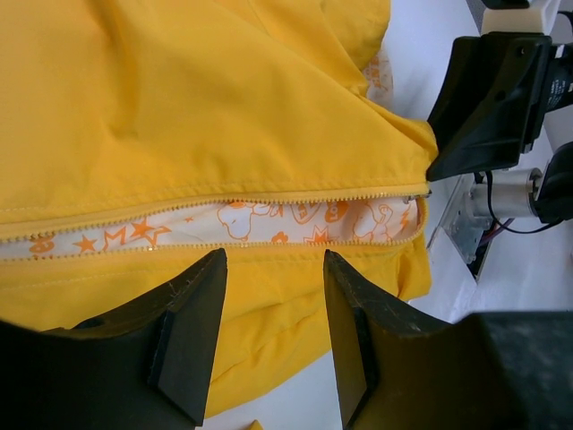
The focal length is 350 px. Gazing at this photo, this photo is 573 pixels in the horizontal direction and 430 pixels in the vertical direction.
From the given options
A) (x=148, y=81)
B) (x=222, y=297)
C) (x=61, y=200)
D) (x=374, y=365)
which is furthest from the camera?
(x=148, y=81)

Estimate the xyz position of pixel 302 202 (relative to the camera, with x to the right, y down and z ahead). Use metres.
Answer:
(0.010, -0.010, 0.290)

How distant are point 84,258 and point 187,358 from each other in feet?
0.473

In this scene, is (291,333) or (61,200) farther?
(291,333)

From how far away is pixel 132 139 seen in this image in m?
0.223

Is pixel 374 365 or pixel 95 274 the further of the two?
pixel 95 274

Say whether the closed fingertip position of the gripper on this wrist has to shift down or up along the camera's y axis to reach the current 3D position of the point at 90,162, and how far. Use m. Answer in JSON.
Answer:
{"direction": "up", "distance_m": 0.050}

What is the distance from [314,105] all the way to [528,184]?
0.335 m

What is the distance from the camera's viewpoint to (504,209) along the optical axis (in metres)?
0.465

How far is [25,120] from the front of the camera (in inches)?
7.20

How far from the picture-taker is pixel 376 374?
64mm

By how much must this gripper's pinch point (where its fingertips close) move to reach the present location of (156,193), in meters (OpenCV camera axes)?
(-0.081, -0.033, 0.082)

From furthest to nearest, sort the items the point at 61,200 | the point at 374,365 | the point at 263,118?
1. the point at 263,118
2. the point at 61,200
3. the point at 374,365

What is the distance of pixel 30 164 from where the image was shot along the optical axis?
18.2cm

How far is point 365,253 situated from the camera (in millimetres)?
315

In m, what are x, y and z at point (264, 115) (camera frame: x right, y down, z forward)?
(-0.019, -0.074, 0.260)

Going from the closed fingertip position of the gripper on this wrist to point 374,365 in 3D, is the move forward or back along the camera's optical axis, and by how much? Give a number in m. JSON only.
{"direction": "back", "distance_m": 0.084}

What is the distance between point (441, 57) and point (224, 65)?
1.215 feet

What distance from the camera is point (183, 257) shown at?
0.235 metres

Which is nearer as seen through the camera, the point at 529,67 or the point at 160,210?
the point at 160,210

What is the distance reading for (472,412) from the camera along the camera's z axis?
0.123 feet

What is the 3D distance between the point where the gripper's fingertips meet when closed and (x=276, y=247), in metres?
0.126

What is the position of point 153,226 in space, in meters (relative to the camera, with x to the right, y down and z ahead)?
(-0.090, 0.007, 0.231)

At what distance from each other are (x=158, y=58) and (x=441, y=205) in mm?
385

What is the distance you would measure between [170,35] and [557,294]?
2.803 ft

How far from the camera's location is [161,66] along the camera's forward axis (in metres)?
0.219

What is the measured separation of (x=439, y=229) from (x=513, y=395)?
46.0cm
